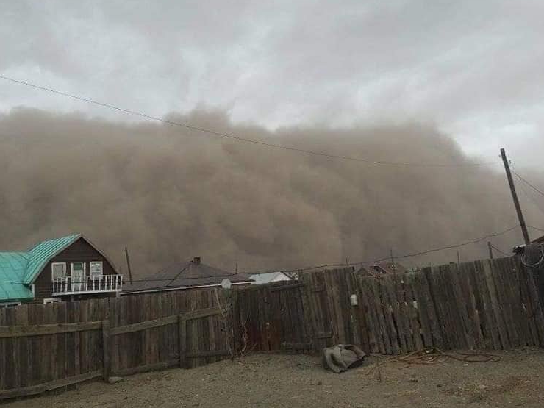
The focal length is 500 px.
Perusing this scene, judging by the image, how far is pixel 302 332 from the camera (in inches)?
430

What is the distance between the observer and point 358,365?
8819mm

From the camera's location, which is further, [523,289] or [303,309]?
[303,309]

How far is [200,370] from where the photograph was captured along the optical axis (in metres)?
10.4

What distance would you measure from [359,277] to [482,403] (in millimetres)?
4490

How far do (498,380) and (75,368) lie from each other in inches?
277

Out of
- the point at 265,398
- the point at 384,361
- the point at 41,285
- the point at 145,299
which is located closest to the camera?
the point at 265,398

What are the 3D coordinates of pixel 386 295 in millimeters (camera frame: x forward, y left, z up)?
(9412, -2178, -1739)

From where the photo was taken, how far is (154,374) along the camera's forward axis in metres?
10.1

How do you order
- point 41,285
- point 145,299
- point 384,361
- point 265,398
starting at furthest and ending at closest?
point 41,285 → point 145,299 → point 384,361 → point 265,398

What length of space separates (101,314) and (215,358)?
2.74m

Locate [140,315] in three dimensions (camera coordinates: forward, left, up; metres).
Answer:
(10.55, 2.69, -2.30)

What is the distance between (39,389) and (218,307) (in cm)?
415

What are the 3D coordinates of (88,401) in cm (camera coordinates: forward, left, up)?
(803, 284, -308)

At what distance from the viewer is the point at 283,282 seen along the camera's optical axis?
37.9ft

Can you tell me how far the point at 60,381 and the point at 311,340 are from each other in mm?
4789

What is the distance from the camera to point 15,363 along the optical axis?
8410 mm

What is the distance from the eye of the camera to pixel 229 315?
39.0 ft

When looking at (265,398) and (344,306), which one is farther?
(344,306)

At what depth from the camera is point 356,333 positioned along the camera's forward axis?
9723 mm

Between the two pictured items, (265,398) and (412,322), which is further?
(412,322)

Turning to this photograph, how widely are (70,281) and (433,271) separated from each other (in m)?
33.8

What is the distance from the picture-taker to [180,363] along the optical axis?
10.8m
